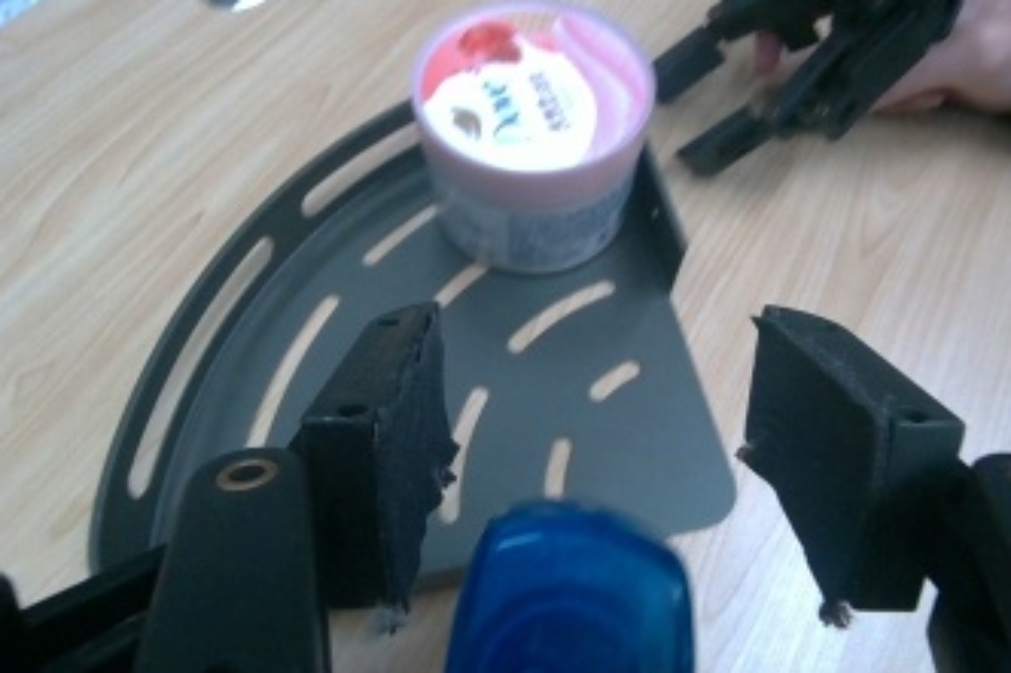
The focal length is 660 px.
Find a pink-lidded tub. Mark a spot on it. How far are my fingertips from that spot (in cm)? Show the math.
Where the fingertips would meet: at (595, 379), depth: about 11.4 cm
Pink-lidded tub: at (531, 77), depth: about 26.0 cm
Forward = object depth - fingertip depth = 26.0 - 11.4 = 14.6 cm
Right of the fingertips: about -1.3 cm
Down from the fingertips: about -10.9 cm
Distance = sqrt(forward^2 + right^2 + down^2) = sqrt(14.6^2 + (-1.3)^2 + (-10.9)^2) = 18.3 cm
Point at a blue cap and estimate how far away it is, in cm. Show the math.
Position in the image: (574, 619)
Opposite edges: (461, 601), (689, 601)
Size in pixels = 689 - 461 = 228 px
Physical size: about 3.1 cm
Distance = focal length * physical size / size in pixels = 660 * 3.1 / 228 = 9.0 cm
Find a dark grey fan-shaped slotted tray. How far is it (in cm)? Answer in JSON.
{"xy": [577, 400], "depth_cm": 27.6}
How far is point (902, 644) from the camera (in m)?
0.237
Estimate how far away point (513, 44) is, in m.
0.269
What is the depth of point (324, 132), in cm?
34.1
